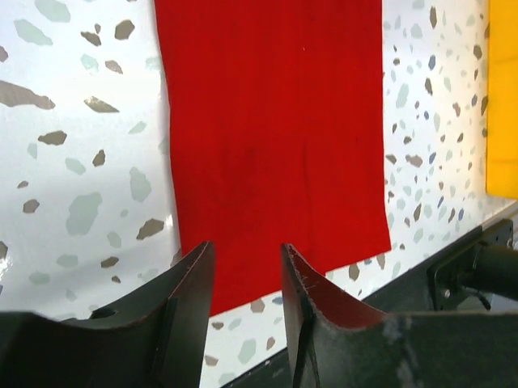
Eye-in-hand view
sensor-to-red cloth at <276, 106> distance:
24.0 centimeters.
